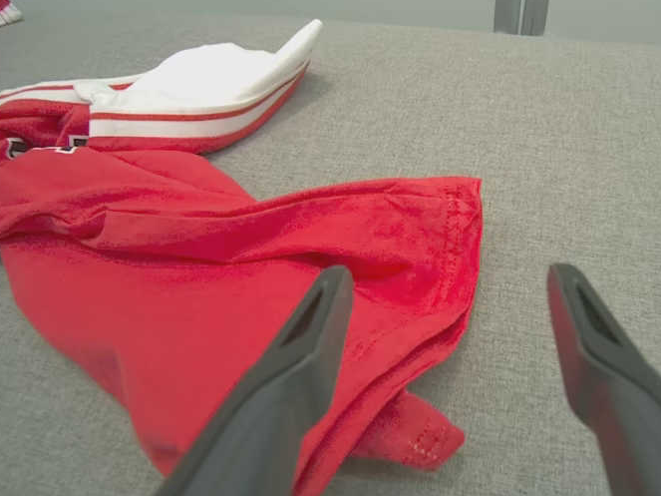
What is the Euclidean distance between the red hem at (460, 228) and the surface at (638, 458) (inches)? Roughly is fine.
6 in
Please verify whether the lens is less than 20 in from the red hem at (460, 228). Yes or no?
yes
camera to the surface at (159, 99) distance pls
(Unit: inches) Roughly is fine.
12 in
Estimate depth: the surface at (551, 74). (Unit: inches) Roughly is fine.
13 in
Which has the lower depth value, the surface at (328, 249) or the surface at (638, 458)?
the surface at (638, 458)
How far is the surface at (300, 385) from me, looking through this camera (inches)? Roughly is fine.
3 in
